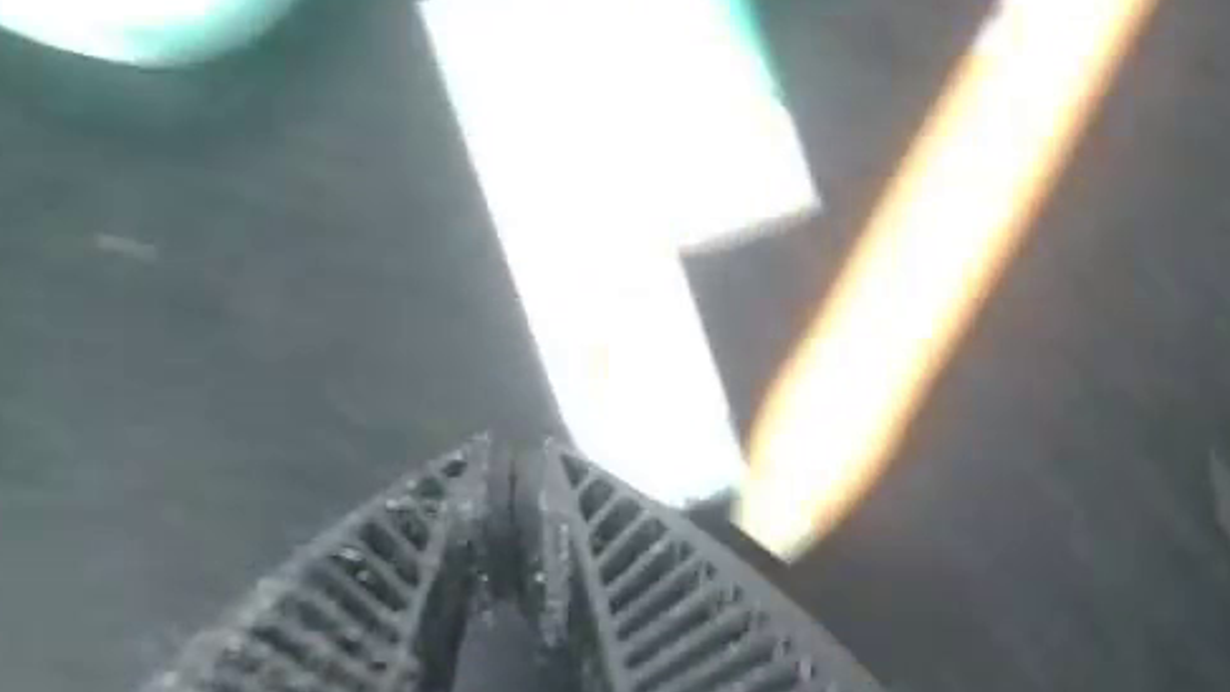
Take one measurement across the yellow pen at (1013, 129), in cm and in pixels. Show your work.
Physical size ≈ 2.0 cm
Edges: (943, 90), (1069, 161)
Apparent size = √((1069 - 943)² + (161 - 90)²) = 145 px
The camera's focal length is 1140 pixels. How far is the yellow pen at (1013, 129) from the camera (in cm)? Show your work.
Distance = focal length × physical size / apparent size = 1140 × 2.0 / 145 = 15.7 cm
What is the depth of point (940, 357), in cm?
15.6
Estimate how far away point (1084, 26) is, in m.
0.16
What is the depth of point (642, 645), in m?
0.10
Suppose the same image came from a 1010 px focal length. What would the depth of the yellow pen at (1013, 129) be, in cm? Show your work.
Distance = focal length × physical size / apparent size = 1010 × 2.0 / 145 = 13.9 cm
